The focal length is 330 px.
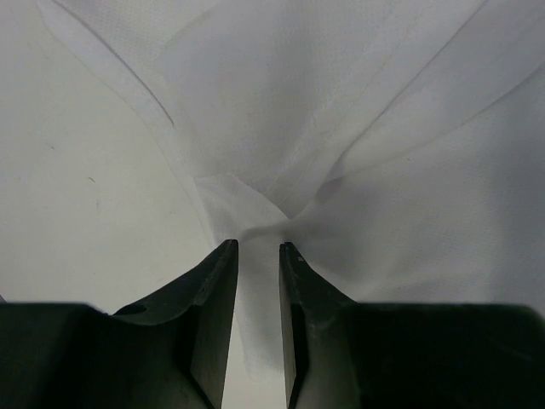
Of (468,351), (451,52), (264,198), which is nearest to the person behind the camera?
(468,351)

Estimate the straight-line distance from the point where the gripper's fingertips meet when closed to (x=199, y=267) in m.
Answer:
0.045

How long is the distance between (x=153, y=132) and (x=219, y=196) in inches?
1.66

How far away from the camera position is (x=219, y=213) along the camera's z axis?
0.155 metres

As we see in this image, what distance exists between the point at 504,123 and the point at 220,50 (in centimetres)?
9.9

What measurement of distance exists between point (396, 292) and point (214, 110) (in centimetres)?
10.8

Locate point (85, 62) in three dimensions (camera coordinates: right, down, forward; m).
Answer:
(-0.083, -0.067, 0.149)

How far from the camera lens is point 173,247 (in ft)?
0.593

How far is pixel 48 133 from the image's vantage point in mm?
179

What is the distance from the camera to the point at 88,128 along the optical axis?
0.544 ft

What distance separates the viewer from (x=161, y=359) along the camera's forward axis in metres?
0.054

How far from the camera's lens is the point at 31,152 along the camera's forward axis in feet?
0.626

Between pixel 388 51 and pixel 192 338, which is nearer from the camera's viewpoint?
pixel 192 338

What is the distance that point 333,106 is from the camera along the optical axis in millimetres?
117

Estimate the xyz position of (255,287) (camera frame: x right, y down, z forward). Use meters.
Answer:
(-0.007, 0.039, 0.167)

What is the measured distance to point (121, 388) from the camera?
4.6 cm

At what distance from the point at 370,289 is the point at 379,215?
37 millimetres

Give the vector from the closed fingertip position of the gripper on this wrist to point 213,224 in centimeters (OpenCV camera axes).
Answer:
(-2.1, -1.0, 1.1)

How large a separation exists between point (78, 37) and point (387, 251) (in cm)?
16.1

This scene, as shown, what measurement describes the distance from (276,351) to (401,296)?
79 mm

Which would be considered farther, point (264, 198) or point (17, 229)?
point (17, 229)

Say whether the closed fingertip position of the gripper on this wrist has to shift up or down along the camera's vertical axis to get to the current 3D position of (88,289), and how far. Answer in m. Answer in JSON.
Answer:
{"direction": "down", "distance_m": 0.039}

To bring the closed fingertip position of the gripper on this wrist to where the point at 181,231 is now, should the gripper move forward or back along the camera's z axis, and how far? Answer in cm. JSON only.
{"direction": "forward", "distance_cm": 2.4}

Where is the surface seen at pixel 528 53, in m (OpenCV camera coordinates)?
(0.072, -0.044, 0.092)

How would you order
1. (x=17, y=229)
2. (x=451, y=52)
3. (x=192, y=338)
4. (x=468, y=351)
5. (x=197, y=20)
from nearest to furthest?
(x=468, y=351)
(x=192, y=338)
(x=451, y=52)
(x=197, y=20)
(x=17, y=229)

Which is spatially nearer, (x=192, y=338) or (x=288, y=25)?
(x=192, y=338)

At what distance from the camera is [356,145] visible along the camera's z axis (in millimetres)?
120
